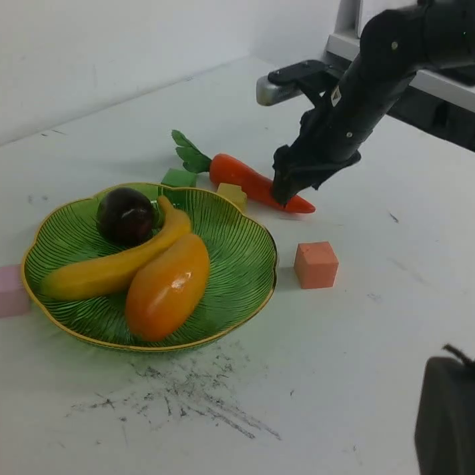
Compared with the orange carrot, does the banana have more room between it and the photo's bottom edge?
no
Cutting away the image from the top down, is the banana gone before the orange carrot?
no
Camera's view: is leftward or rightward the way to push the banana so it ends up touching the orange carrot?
rightward
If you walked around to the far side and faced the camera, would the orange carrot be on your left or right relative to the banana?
left
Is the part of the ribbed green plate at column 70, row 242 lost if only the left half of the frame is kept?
no
